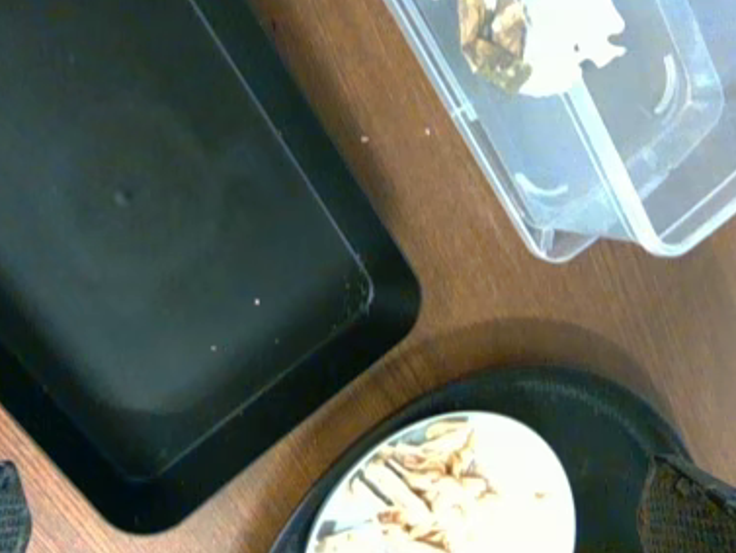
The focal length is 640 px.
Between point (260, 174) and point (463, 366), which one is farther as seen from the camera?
point (463, 366)

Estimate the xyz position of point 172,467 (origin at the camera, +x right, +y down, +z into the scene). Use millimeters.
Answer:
(-100, 98, 323)

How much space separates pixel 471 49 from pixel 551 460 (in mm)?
256

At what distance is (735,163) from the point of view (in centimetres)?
34.5

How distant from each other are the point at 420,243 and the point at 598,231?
0.320 ft

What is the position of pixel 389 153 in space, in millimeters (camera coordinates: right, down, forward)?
(12, -70, 360)

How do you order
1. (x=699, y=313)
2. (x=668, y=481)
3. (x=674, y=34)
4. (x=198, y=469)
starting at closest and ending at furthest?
1. (x=668, y=481)
2. (x=198, y=469)
3. (x=674, y=34)
4. (x=699, y=313)

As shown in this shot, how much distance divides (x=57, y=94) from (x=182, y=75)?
5.9cm

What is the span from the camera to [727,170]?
0.343 metres

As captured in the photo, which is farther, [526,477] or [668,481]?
[526,477]

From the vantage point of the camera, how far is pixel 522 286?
0.405m

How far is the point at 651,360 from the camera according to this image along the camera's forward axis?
457 mm

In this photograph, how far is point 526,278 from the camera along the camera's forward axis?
406 millimetres

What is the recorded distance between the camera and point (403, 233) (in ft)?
1.207

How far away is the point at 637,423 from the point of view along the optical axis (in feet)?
1.446

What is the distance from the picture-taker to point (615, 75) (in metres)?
0.413

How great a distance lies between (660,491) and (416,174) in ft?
0.952

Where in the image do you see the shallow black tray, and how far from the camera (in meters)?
[84, 210], 0.296 meters
